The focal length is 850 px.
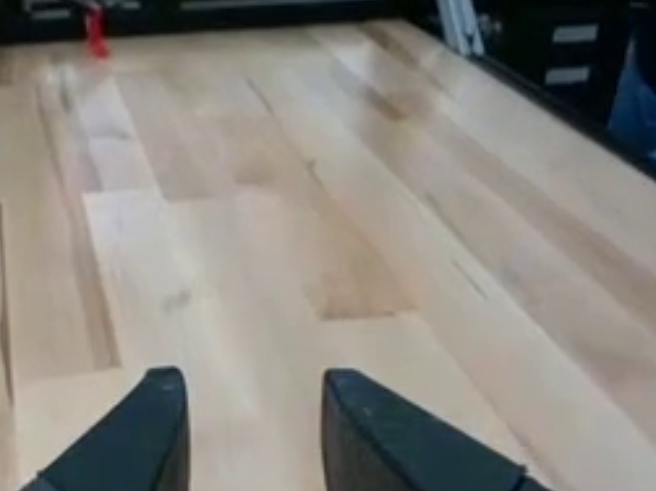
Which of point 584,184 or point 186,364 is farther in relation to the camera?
point 584,184

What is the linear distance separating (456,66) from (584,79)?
0.244m

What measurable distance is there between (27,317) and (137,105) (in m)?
0.251

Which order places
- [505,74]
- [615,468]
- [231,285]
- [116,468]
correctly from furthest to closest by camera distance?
[505,74] → [231,285] → [615,468] → [116,468]

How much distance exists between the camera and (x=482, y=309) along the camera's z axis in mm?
386

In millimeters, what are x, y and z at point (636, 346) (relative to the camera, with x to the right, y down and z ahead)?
(124, 42, 373)

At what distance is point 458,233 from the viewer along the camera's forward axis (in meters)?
0.444

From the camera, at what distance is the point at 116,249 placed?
1.325 feet

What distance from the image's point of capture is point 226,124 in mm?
547

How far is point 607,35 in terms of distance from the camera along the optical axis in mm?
848

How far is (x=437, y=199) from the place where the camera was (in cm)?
47.4

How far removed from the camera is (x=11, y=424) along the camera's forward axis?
0.292 m

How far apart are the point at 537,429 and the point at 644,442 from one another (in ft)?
0.120

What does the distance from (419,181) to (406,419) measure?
1.335 feet

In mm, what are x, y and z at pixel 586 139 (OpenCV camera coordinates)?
(156, -65, 560)

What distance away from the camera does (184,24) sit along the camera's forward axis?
2.328 ft

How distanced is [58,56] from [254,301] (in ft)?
1.192

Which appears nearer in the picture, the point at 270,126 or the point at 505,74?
the point at 270,126

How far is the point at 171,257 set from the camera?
1.315 ft

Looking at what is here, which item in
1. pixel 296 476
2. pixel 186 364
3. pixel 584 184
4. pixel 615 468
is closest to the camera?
pixel 296 476

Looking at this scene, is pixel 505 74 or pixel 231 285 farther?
pixel 505 74

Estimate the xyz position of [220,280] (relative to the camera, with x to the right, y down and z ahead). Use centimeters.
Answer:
(-5.0, 1.6, 38.9)

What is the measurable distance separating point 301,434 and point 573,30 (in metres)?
0.636
